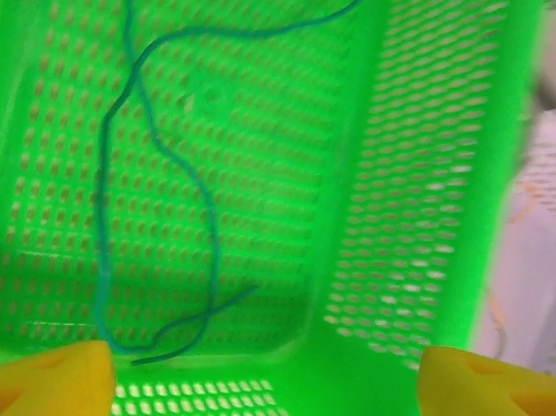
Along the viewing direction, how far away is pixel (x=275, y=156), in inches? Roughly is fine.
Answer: Pixel (x=275, y=156) sits about 10 inches away.
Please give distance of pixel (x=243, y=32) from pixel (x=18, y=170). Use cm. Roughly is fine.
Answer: Roughly 14 centimeters.
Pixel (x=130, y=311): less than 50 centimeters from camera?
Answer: yes
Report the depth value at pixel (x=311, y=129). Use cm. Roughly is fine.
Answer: Roughly 27 centimeters from the viewpoint.
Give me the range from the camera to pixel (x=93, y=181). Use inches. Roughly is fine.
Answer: About 8 inches from the camera.
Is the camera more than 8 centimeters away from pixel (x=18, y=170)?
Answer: yes
